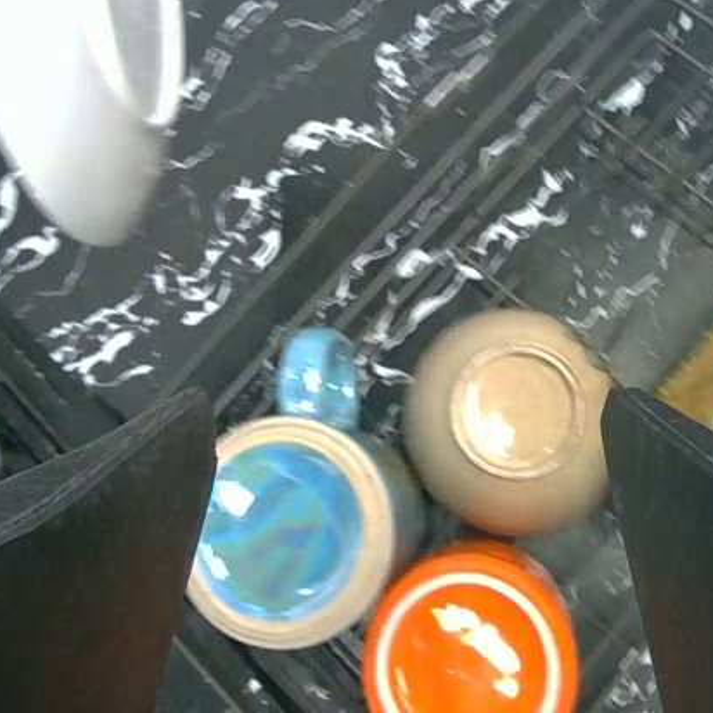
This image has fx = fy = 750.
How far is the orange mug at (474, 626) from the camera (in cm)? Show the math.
Real size ~ 7.7 cm
Opposite edges: (369, 626), (571, 626)
Size in pixels = 571 - 369 = 202 px
Distance from the camera = focal length * real size / size in pixels = 750 * 7.7 / 202 = 28.6 cm
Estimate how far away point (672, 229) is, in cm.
42.4
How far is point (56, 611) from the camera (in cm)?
8.3
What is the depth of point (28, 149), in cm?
22.5
